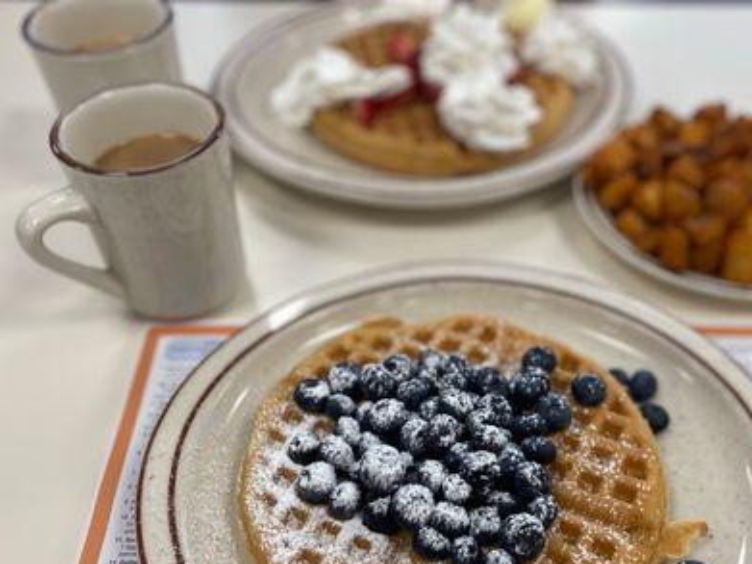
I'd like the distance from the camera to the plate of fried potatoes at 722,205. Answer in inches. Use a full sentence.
The plate of fried potatoes at 722,205 appears at a camera distance of 28.9 in.
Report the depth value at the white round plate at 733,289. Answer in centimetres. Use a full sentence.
Seen from the camera, the white round plate at 733,289 lies at a depth of 73.0 cm.
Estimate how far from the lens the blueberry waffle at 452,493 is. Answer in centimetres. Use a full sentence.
The distance between the lens and the blueberry waffle at 452,493 is 57.2 cm.
